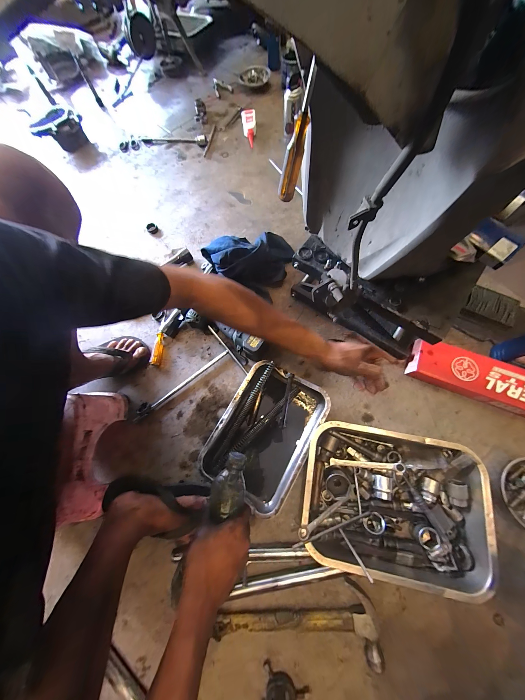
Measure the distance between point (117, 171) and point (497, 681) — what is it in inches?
73.19

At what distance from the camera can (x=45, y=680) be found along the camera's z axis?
0.201m

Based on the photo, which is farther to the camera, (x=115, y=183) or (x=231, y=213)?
(x=115, y=183)

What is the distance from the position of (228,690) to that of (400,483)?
1.689 feet

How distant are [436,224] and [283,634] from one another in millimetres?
772

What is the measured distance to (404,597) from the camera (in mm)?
458

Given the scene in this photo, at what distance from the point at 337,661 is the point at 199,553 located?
42.6 centimetres

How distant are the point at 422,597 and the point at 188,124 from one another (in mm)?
1733

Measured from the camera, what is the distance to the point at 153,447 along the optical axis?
22.87 inches

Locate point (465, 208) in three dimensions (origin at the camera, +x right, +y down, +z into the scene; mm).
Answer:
(250, -175, 277)

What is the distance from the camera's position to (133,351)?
631 mm

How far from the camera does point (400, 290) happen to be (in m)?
0.473

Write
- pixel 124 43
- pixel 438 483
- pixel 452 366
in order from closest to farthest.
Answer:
pixel 438 483 → pixel 452 366 → pixel 124 43

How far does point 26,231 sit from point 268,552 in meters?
0.635

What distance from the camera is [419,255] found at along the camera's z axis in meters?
0.358

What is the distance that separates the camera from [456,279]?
1.534 ft

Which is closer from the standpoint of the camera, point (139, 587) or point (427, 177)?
point (427, 177)

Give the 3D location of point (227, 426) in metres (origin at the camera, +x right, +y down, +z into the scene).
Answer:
(-0.085, 0.189, 0.555)

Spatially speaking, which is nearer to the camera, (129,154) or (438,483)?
(438,483)

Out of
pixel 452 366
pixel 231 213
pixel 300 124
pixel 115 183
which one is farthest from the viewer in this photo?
pixel 115 183

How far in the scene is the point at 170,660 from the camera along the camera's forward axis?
215 millimetres

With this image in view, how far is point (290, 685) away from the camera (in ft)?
1.369

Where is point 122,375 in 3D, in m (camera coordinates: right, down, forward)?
(-0.404, 0.074, 0.648)
